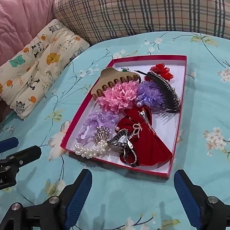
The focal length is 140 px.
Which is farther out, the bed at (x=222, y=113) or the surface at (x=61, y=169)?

The surface at (x=61, y=169) is further.

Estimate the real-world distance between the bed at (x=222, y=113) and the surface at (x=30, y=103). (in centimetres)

Looks like 57.6 centimetres.

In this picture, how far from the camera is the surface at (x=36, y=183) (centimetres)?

Somewhere near 24.5 centimetres.

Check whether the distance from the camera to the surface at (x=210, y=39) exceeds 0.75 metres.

Nope.

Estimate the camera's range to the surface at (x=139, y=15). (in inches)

About 15.7 inches from the camera.

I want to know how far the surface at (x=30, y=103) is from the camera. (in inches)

Close to 18.4 inches.

